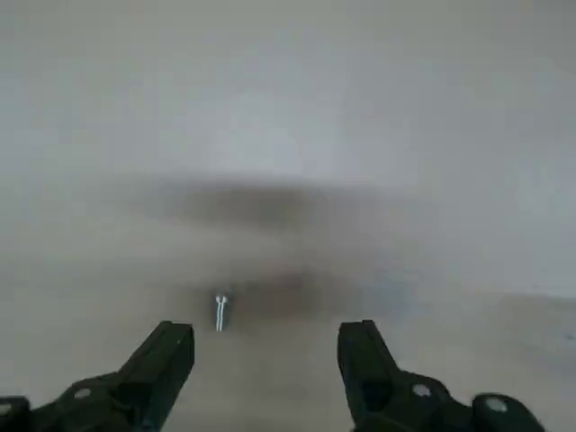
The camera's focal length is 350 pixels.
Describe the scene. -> Two black gripper fingers reach in from the bottom corners over a plain, pale surface. A small, shiny silver screw or bolt is near the left finger. Soft, blurry shadows cross the middle of the surface.
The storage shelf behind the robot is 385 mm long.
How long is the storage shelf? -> The storage shelf is 385 mm long.
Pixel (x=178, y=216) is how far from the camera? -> 0.26 metres.
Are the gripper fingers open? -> Yes, they're apart.
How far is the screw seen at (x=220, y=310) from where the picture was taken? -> 0.27 metres.
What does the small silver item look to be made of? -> It looks to be made of metal.
